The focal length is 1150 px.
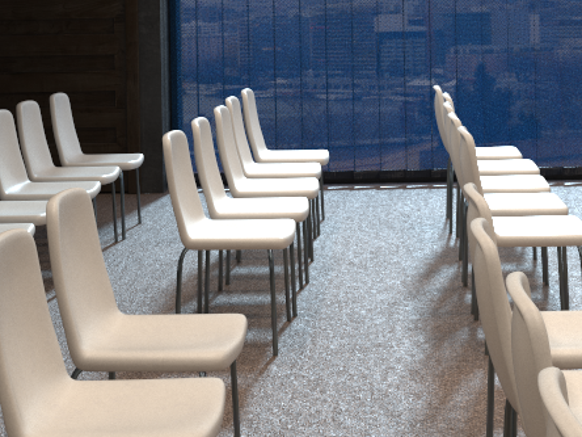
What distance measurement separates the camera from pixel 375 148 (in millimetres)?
9140

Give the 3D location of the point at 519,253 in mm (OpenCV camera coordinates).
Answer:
(1301, 199, 6633)

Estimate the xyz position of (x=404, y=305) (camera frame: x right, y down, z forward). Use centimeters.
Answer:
(54, 40, 565)

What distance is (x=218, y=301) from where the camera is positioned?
19.2 ft

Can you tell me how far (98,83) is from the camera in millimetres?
9005

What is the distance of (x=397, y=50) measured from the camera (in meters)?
8.98

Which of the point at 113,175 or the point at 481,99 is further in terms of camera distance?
the point at 481,99

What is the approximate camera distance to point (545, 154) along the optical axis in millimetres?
9010

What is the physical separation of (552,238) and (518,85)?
14.3 ft

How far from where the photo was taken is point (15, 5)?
8.95 m

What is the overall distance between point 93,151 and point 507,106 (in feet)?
10.7

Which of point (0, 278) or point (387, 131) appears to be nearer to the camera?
point (0, 278)

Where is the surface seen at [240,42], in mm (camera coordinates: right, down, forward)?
(-406, -1377, 9067)

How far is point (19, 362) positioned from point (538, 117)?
21.6ft

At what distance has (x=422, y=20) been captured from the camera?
8.91 metres

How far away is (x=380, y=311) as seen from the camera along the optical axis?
5558 millimetres

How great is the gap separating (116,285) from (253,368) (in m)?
1.64

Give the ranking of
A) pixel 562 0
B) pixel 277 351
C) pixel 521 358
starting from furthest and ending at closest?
1. pixel 562 0
2. pixel 277 351
3. pixel 521 358

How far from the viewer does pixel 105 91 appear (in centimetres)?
904

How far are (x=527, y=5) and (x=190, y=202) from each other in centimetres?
451

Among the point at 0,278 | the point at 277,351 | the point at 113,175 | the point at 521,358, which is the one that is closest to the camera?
the point at 521,358

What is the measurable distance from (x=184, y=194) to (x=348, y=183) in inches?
164

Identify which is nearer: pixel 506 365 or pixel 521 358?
pixel 521 358
